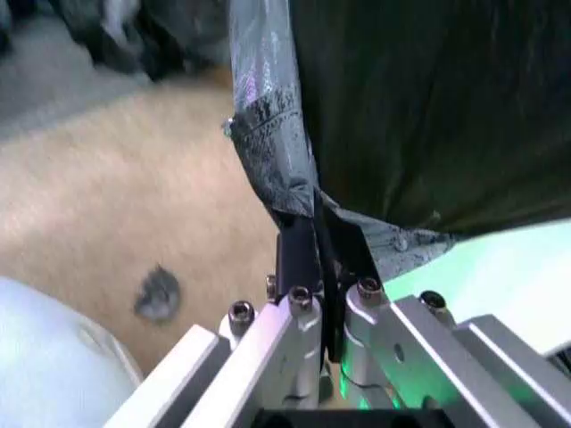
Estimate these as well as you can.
- How far away from the viewer does point (44, 46) sit? Reply in plain English.
- 67.2 centimetres from the camera.
- Could you estimate how far point (20, 243) is from the camera? Reply in plain English.
- Close to 45.4 centimetres.
- How far is point (22, 54) from where the picture was taken? Reply in plain English.
- Roughly 65.4 centimetres.
- From the camera's point of view, is point (114, 384) more than 10 centimetres away? Write 1 for yes and 0 for no.
- 1
